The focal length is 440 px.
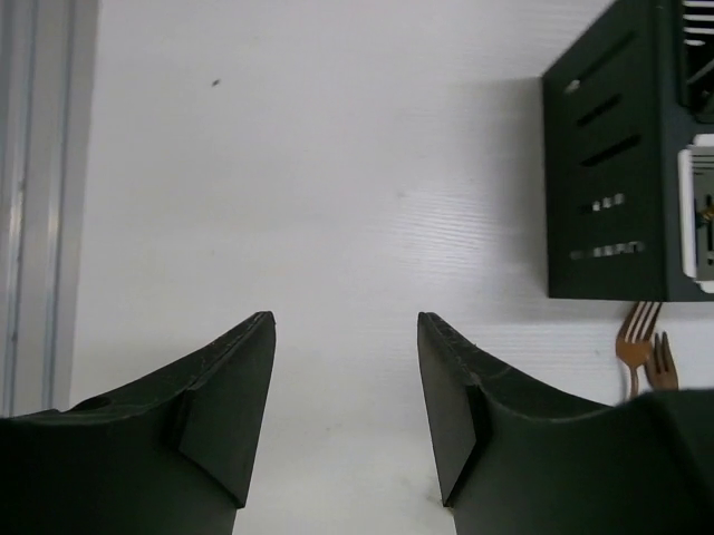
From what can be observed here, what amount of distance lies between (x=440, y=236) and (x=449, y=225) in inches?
0.46

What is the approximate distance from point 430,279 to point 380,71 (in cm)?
17.4

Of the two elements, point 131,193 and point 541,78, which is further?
point 541,78

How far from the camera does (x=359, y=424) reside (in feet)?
1.124

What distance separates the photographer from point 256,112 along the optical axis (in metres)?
0.348

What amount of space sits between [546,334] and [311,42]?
0.305m

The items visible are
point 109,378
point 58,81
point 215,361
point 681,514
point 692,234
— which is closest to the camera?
point 681,514

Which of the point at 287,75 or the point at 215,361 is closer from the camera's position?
the point at 215,361

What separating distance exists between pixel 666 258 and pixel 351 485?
0.876 ft

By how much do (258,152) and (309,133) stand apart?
0.143 ft

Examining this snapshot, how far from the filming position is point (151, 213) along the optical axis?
340 mm

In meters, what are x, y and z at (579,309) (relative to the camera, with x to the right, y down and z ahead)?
(0.181, 0.029, 0.357)

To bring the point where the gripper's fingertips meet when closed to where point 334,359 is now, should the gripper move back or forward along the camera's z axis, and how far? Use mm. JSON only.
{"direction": "forward", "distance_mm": 194}

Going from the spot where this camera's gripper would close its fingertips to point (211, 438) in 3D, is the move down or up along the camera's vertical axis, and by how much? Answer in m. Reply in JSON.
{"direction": "down", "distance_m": 0.017}

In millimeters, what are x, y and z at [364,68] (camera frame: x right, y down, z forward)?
(3, -168, 355)

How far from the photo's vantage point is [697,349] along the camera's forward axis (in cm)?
36.2

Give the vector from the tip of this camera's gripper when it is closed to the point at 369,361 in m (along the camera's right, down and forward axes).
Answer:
(0.013, 0.053, 0.196)

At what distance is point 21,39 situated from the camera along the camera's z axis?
0.357 m

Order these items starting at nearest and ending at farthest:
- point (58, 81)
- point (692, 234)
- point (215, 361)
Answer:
point (215, 361) < point (692, 234) < point (58, 81)

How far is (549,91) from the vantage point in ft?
1.150

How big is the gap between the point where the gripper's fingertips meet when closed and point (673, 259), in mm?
191

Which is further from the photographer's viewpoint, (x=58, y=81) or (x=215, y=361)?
(x=58, y=81)

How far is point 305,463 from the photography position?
0.339 metres

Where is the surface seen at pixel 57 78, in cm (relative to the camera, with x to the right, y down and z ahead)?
(-25.0, -16.1, 35.6)

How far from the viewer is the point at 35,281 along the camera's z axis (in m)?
0.349

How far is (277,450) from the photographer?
33.8cm

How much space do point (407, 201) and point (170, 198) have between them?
188 millimetres
